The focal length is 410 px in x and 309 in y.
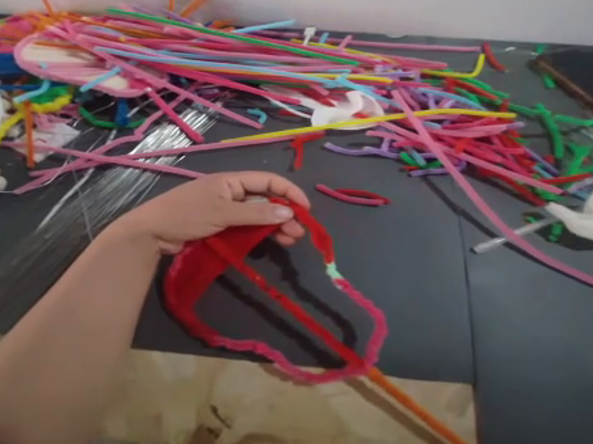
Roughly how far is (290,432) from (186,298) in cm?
13.0

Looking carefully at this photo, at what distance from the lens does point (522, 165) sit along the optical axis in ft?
1.337

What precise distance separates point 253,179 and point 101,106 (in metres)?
0.245

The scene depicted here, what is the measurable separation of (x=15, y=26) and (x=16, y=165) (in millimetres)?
270

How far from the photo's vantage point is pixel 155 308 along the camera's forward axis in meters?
0.344

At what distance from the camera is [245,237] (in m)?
0.333

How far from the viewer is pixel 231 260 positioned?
13.09 inches

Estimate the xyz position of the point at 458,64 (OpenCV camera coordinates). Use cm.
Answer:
(19.6, -24.9, 47.8)

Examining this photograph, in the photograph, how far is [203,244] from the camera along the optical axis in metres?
0.335

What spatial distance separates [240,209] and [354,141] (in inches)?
7.13

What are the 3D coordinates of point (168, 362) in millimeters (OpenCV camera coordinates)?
(-95, 131, 331)

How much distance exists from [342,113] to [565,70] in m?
0.280

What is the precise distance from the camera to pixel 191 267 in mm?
339

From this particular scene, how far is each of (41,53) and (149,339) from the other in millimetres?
384

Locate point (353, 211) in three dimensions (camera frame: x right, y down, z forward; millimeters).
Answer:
(50, -15, 393)

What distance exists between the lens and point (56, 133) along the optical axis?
397 mm

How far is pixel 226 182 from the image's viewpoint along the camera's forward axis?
12.62 inches

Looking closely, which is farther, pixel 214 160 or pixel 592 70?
pixel 592 70

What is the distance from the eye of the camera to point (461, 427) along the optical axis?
0.331 metres
